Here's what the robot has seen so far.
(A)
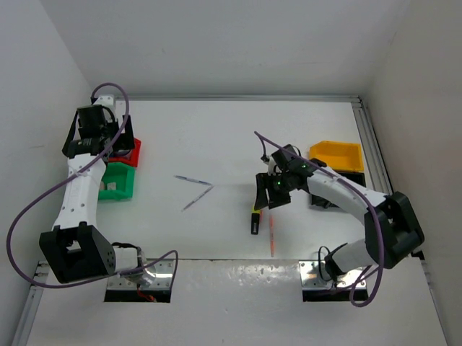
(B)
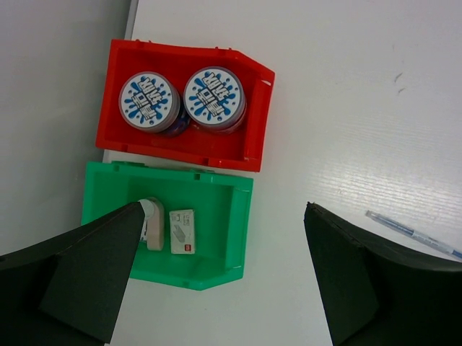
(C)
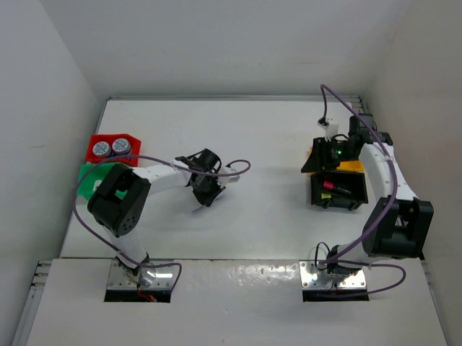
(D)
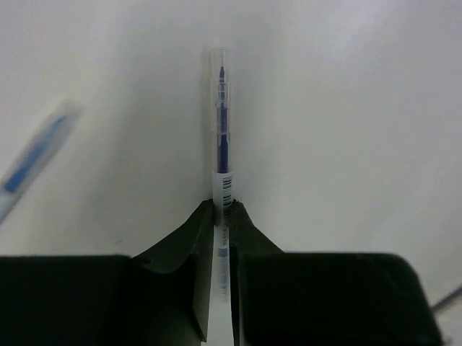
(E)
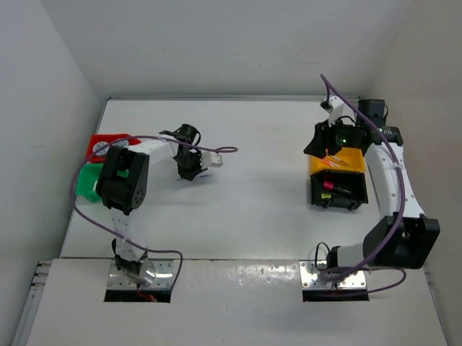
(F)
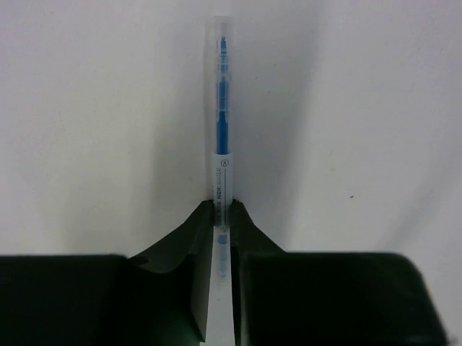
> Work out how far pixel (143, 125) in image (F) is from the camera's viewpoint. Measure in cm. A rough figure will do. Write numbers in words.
Thirteen centimetres.
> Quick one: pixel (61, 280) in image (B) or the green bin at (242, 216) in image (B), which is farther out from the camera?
The green bin at (242, 216) in image (B).
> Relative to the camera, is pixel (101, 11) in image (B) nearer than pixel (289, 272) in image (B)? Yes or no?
No.
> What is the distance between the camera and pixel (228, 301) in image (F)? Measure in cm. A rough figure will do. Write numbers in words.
Nineteen centimetres.
